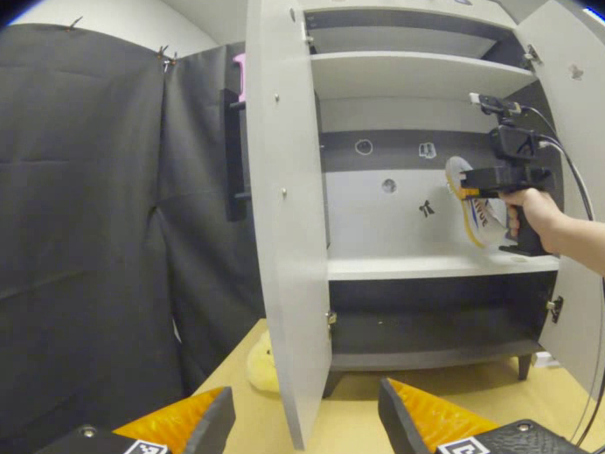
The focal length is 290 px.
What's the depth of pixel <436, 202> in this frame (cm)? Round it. about 71 cm
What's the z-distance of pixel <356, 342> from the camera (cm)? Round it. about 54 cm
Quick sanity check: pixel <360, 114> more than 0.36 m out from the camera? yep
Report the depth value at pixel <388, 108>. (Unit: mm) about 711 mm
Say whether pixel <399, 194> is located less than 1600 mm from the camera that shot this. yep
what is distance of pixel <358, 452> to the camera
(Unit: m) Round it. about 0.32 m
